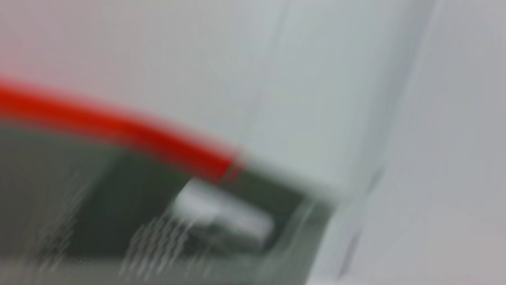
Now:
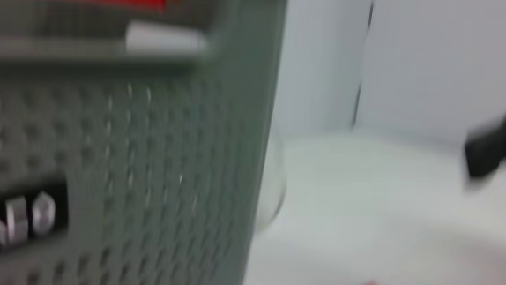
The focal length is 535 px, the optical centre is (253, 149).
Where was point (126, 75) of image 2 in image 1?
out of view
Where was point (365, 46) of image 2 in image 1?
[366, 203]
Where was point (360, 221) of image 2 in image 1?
out of view
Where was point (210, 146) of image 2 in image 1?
out of view
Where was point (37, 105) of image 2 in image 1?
out of view
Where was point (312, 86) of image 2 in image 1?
hidden
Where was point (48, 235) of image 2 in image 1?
out of view
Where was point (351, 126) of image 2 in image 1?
[342, 274]
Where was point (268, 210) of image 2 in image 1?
out of view
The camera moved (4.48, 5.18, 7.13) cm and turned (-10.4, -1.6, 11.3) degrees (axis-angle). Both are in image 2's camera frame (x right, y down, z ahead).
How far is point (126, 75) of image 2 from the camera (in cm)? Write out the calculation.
Match in image 1: out of view, so can't triangulate
Depth ~ 20.5 cm
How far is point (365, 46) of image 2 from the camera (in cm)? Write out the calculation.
Match in image 1: (366, 203)
Lens distortion: small
With the camera's turn undone = (366, 203) rotated by (10.4, 1.6, -11.3) degrees = (381, 81)
Shift in y = 81 - 46 = 35 px
Pixels from centre = 81 - 149 = -68 px
Depth = (focal length * move down - pixels from centre * move ahead) / shift = (535 * 5.18 - (-68) * 7.13) / 35 = (2771.3 - (-484.84)) / 35 = 3256.14 / 35 = 93.0 cm
